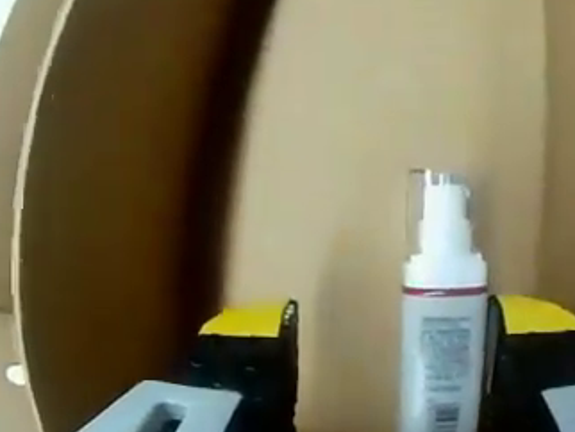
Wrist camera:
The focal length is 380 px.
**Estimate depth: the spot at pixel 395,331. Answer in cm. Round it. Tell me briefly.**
Looking through the camera, the spot at pixel 395,331 is about 14 centimeters away.

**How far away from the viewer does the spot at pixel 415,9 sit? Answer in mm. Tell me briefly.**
From the lens, the spot at pixel 415,9 is about 140 millimeters away.

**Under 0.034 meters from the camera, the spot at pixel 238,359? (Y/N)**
N

